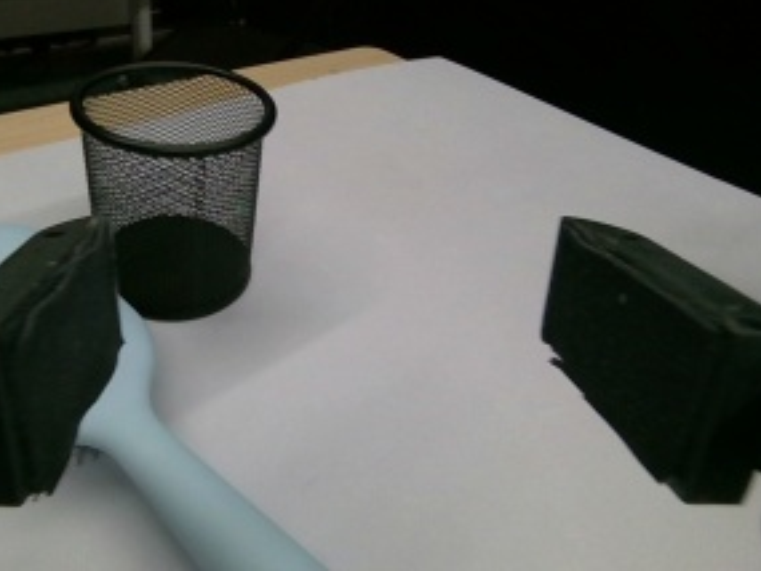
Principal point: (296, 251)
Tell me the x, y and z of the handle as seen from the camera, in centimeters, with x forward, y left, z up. (18.0, 2.0, -8.9)
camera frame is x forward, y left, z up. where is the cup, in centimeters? (29.8, 6.1, 6.8)
